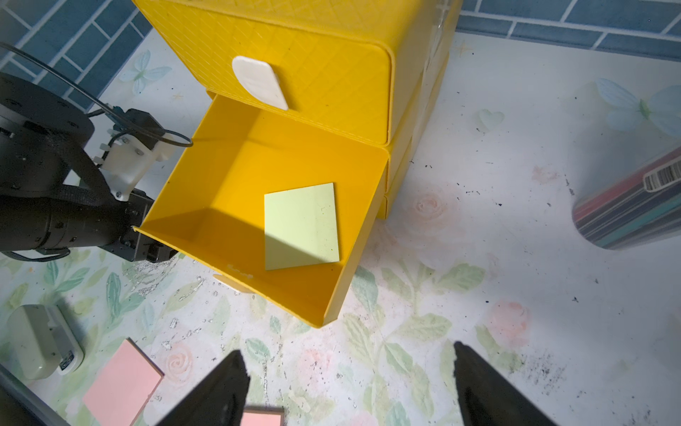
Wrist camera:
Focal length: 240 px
When the pink sticky note at x=117, y=397 and the pale green sticky note at x=301, y=231 are slid together sideways, which edge of the pink sticky note at x=117, y=397 makes contact, left or right?
1: right
2: left
-> 1
If you walked around to the far side and faced the camera, would the pink sticky note at x=117, y=397 be on your left or right relative to the pale green sticky note at x=301, y=231?
1: right
2: left
-> 1
